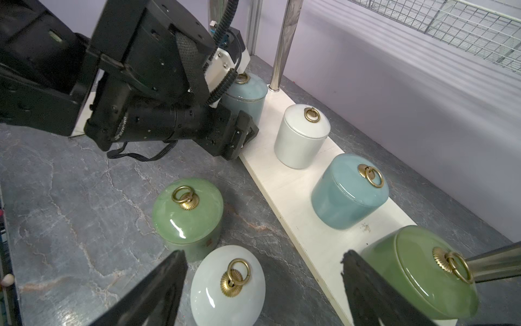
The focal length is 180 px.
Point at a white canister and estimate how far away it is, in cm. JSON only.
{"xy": [304, 129], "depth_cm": 26.5}
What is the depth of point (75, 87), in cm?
12.3
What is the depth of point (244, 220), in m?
0.311
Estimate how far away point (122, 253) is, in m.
0.246
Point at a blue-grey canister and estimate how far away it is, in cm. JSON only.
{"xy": [350, 193], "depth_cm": 21.1}
